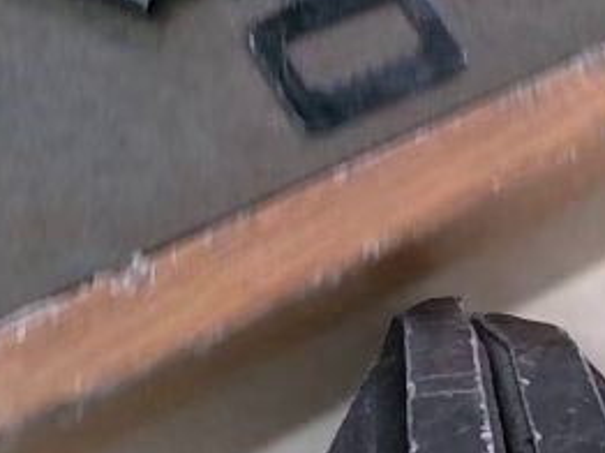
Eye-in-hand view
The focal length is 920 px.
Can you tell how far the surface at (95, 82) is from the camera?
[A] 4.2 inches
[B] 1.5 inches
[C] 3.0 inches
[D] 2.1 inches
A
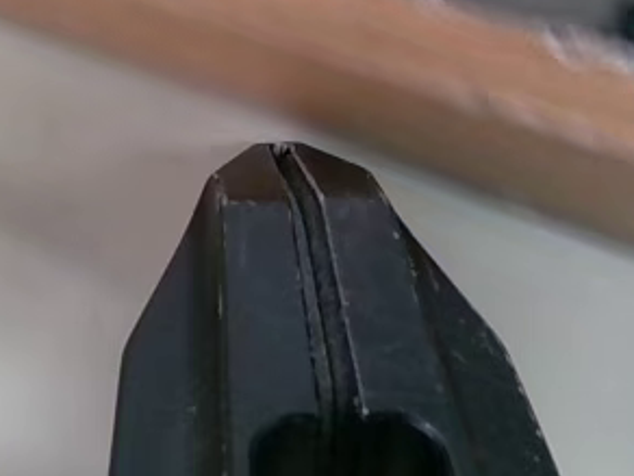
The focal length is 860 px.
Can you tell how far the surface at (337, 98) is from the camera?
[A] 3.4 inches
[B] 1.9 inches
A
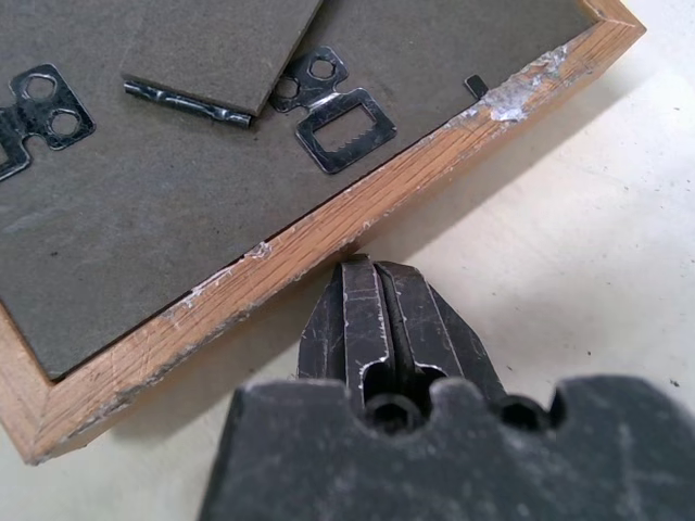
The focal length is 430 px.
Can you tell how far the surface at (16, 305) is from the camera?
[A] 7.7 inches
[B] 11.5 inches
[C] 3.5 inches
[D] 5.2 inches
C
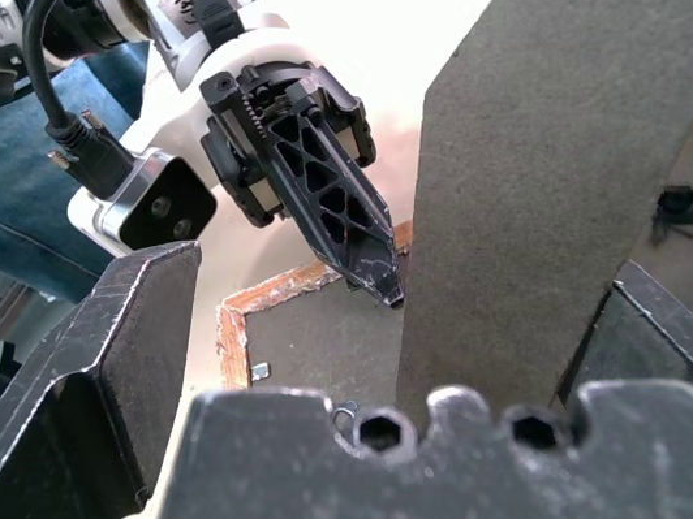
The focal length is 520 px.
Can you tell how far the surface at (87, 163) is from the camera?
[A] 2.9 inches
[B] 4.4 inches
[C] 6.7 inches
C
